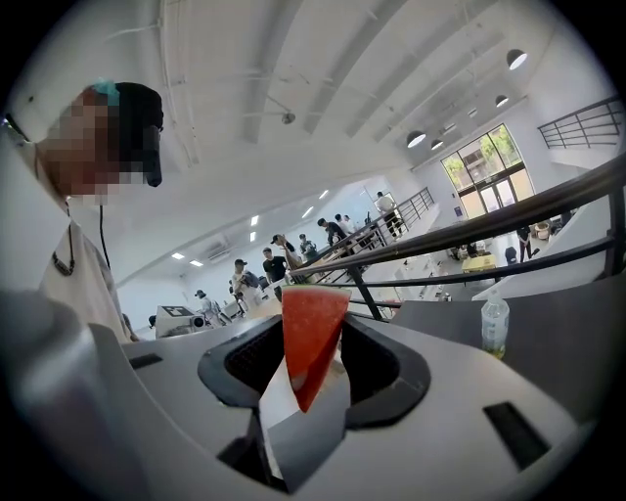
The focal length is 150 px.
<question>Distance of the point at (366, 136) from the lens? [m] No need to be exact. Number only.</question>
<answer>3.76</answer>
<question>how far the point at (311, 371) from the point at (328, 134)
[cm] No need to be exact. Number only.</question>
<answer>439</answer>
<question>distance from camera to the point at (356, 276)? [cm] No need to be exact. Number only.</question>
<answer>108</answer>
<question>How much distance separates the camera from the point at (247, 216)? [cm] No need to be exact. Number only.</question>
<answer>228</answer>
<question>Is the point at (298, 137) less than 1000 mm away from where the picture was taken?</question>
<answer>No.</answer>
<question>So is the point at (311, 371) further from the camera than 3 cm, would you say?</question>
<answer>Yes.</answer>
